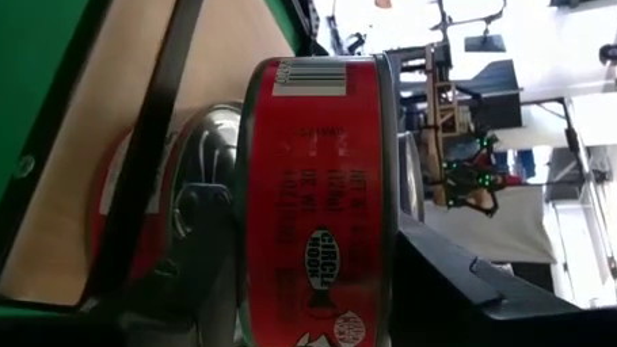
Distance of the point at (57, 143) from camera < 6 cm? No.
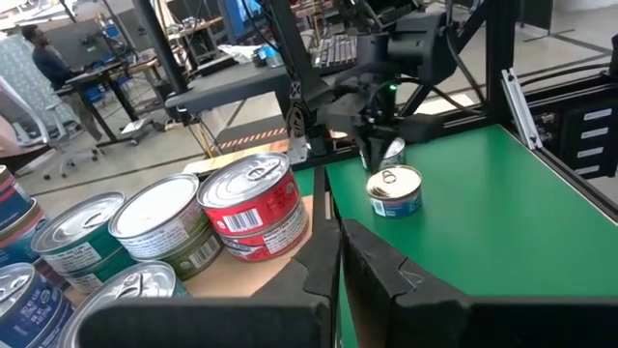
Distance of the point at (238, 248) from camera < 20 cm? No.
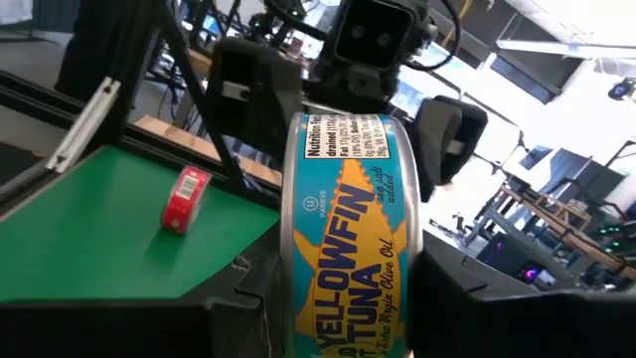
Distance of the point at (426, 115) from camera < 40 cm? Yes.
